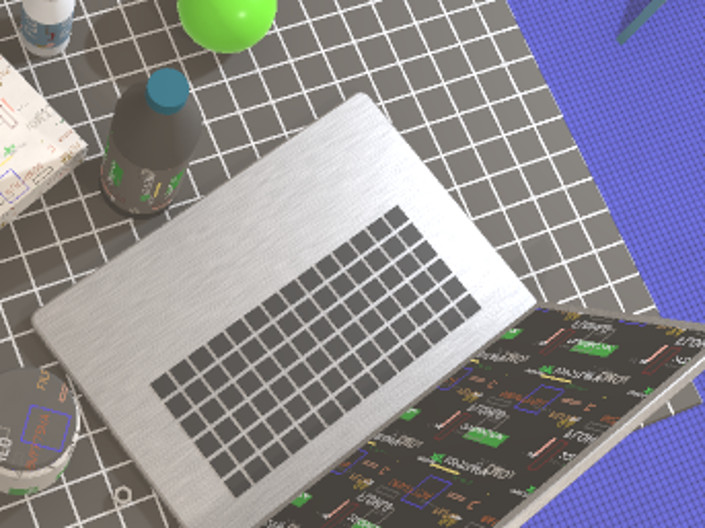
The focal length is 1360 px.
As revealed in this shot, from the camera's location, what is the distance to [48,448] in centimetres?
92.3

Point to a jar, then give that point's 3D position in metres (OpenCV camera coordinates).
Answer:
(21, 430), at (-0.228, 0.115, 0.922)

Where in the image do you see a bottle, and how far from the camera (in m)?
(151, 144), 0.977 m

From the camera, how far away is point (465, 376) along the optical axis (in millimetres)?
1099

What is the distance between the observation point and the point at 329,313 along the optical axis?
3.640 feet

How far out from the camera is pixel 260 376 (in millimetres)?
1079

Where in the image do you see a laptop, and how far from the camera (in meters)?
(352, 379), 1.098 meters

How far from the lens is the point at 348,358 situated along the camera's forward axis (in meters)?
1.102

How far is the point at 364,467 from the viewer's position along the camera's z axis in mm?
1042

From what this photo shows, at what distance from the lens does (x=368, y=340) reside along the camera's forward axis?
111.2 cm

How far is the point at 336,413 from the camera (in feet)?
3.559
